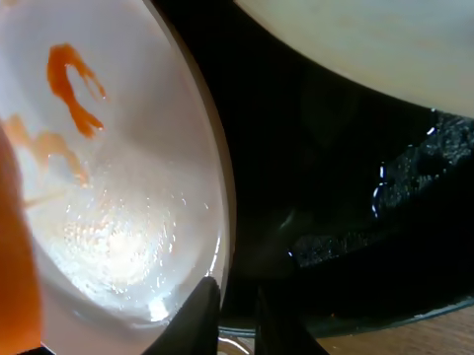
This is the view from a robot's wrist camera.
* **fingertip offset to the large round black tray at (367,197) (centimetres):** right by 4.0, then up by 2.6, then forward by 1.2
